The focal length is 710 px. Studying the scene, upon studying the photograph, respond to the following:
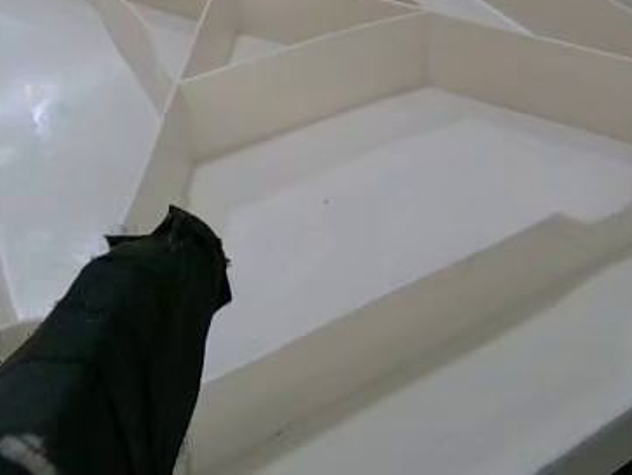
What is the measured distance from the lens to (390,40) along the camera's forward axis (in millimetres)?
245

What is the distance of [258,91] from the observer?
23.5 cm

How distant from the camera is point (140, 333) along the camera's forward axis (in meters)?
0.077

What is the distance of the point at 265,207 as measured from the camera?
21.5 cm

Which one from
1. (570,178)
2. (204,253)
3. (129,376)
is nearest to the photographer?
(129,376)

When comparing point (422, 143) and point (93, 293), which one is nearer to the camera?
point (93, 293)

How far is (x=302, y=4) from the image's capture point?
27.3cm

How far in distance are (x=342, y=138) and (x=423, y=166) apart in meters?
0.031

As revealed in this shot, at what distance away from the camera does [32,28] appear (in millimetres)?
297

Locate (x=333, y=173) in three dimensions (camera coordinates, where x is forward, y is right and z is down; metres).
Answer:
(0.225, 0.006, -0.020)

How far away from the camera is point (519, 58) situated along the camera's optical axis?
23.5 centimetres

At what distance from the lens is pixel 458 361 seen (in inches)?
6.52

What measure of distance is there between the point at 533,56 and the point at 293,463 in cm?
15.5

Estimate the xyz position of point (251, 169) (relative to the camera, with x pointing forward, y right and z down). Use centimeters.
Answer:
(23.0, -2.0, -2.2)

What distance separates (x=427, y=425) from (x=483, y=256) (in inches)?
1.64

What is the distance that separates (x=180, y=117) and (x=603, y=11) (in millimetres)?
164

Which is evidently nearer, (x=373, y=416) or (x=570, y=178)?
(x=373, y=416)

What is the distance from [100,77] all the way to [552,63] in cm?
16.2

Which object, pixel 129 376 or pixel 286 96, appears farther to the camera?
pixel 286 96

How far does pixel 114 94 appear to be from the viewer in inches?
10.15

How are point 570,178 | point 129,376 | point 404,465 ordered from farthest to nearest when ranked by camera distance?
point 570,178 > point 404,465 > point 129,376

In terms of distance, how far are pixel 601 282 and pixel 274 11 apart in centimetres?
16.9

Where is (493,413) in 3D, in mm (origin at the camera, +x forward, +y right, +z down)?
(151, 38, 37)
